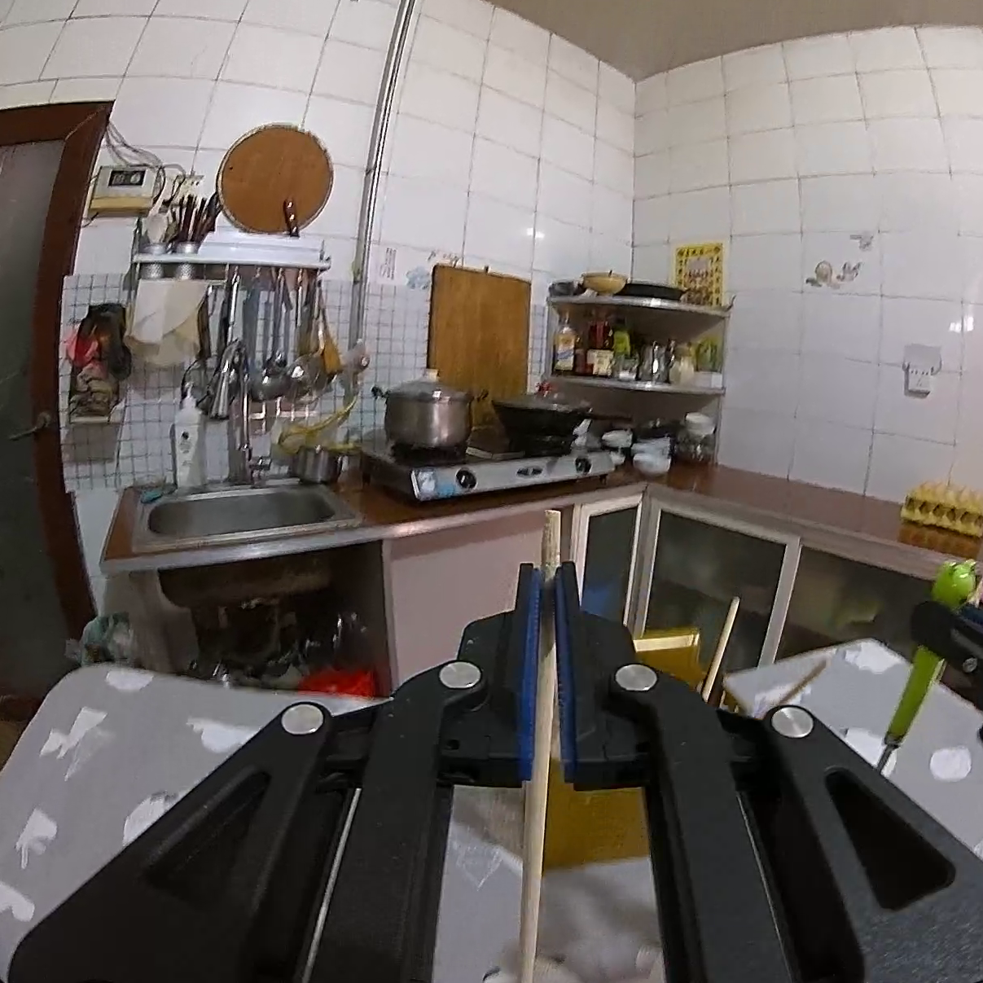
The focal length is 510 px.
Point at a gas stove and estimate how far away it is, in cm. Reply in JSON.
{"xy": [489, 463], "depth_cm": 131.3}
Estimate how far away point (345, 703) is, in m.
0.45
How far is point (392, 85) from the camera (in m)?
1.33
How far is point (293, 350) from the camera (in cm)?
131.7
